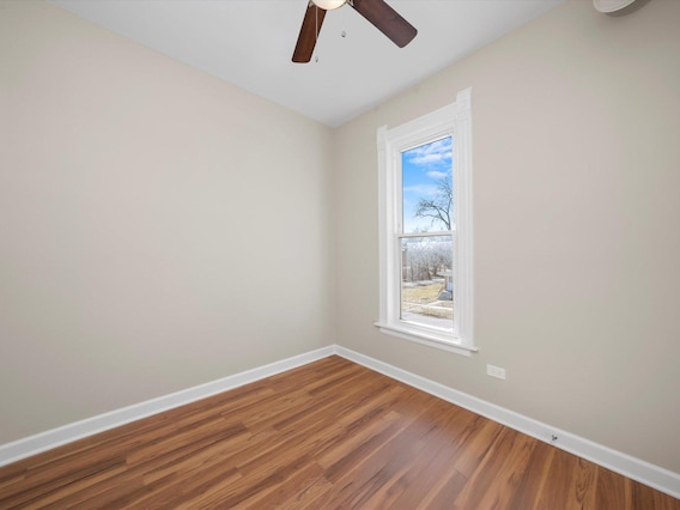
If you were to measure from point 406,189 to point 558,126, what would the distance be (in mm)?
1348

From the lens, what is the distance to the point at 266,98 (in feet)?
9.55

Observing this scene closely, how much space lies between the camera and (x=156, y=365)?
2236mm

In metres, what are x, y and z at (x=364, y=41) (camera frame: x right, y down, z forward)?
(0.19, -1.65, 2.12)

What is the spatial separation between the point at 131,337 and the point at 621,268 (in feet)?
10.9

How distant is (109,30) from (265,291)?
239 centimetres

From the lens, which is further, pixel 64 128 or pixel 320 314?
pixel 320 314

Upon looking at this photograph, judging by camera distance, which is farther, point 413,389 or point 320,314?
point 320,314

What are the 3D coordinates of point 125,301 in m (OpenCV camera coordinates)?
(-1.62, 0.35, 2.10)

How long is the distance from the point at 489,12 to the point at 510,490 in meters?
2.96

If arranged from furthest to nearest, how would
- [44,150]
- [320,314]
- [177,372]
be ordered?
[320,314] → [177,372] → [44,150]

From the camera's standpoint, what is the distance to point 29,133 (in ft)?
5.79

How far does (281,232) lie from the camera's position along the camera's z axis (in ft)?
10.0

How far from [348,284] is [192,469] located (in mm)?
2219

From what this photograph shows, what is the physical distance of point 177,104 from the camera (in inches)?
92.5

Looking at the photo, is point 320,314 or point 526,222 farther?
point 320,314

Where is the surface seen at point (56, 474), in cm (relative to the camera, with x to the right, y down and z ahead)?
(-165, 128, 162)

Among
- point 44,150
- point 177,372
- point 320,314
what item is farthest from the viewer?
point 320,314

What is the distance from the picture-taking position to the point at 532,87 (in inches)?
76.1

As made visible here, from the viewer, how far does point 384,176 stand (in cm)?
297

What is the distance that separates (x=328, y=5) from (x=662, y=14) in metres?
1.81

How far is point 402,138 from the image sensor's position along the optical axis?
9.14 feet

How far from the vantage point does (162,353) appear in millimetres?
2267
